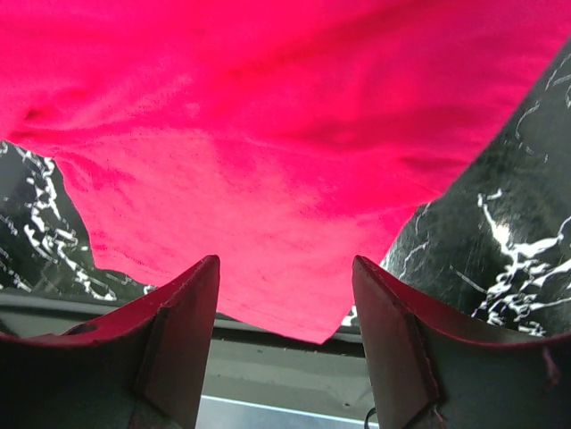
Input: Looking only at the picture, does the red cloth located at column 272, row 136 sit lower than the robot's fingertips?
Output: no
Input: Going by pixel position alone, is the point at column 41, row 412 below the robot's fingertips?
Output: yes
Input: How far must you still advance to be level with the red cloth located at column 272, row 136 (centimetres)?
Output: 5.7
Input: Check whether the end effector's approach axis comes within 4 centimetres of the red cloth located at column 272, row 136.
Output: yes
